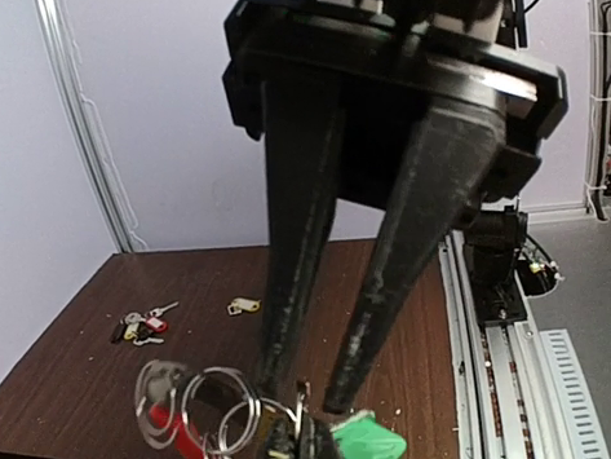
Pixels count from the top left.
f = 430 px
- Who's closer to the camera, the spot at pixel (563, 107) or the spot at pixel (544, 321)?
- The spot at pixel (563, 107)
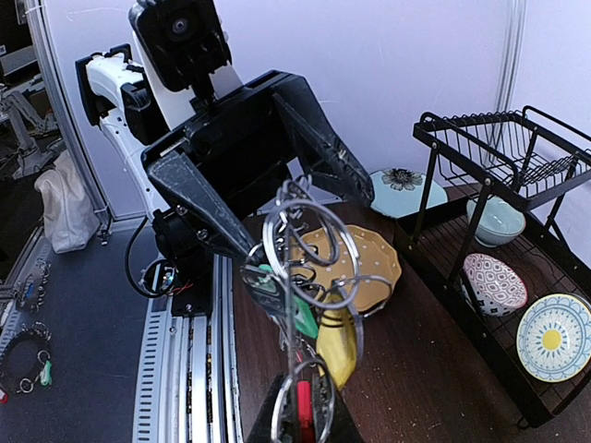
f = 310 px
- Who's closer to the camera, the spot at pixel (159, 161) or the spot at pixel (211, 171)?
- The spot at pixel (159, 161)
